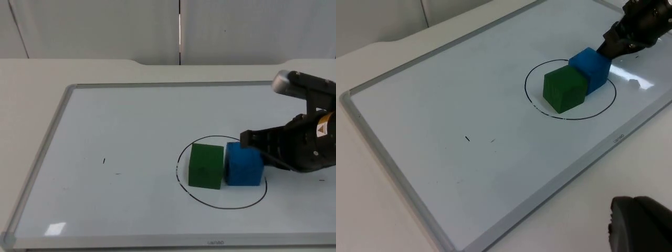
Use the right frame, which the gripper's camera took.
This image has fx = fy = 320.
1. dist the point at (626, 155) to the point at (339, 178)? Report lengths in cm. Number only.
41.6
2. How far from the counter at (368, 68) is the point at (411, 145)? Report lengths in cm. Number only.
23.4
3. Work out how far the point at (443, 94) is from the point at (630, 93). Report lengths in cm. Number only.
32.3
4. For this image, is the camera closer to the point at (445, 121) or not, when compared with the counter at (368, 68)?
yes
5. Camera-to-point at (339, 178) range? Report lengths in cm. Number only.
46.8
